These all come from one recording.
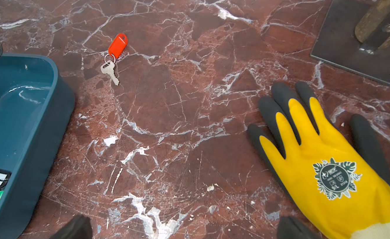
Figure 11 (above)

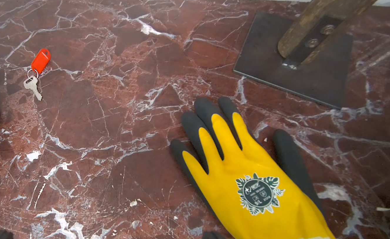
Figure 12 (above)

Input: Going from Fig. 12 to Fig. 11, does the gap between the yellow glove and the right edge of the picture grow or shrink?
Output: shrink
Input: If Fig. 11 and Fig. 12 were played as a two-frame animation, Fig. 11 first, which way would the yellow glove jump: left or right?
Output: left
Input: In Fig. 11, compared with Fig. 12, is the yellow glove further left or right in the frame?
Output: right
